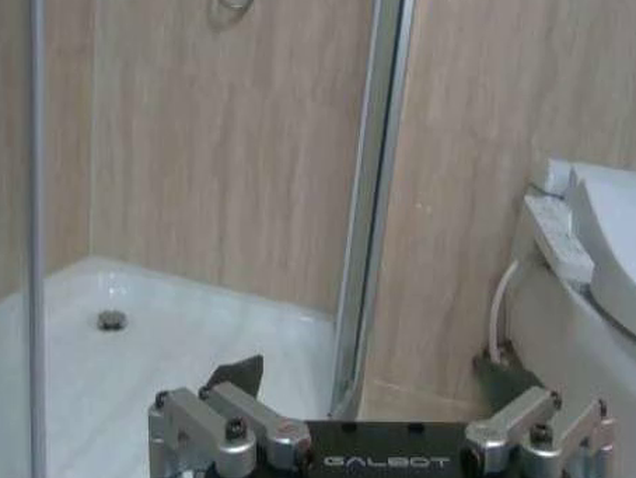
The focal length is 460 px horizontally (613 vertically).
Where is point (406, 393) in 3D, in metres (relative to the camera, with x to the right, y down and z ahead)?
(0.270, 0.344, 1.364)

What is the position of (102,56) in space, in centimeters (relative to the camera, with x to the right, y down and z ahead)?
(-60.7, -39.0, 133.0)

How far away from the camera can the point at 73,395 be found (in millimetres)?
998

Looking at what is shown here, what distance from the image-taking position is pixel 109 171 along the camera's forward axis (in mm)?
1380

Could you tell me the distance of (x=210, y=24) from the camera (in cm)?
127.7

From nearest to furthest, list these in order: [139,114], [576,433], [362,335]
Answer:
[576,433] → [362,335] → [139,114]

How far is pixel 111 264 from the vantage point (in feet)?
4.606

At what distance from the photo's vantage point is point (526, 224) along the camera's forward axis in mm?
1035

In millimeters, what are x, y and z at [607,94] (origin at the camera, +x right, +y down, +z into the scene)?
(777, -290, 1161)

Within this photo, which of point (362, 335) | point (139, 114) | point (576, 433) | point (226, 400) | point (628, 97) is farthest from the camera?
point (139, 114)

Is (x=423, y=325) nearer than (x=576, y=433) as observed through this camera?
No

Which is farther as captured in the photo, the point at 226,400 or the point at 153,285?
the point at 153,285

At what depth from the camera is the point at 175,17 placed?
1.287 m

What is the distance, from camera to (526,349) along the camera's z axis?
1.028m

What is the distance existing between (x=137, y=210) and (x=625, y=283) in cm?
123.8

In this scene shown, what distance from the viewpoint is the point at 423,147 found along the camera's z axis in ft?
4.097

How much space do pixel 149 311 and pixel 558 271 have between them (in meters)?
1.031

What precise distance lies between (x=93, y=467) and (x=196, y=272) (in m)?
0.592

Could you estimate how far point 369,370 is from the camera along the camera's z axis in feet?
4.412

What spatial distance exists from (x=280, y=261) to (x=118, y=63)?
24.55 inches

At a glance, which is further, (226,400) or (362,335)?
(362,335)

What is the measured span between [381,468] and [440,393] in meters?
1.291

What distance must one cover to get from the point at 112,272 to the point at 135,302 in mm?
120
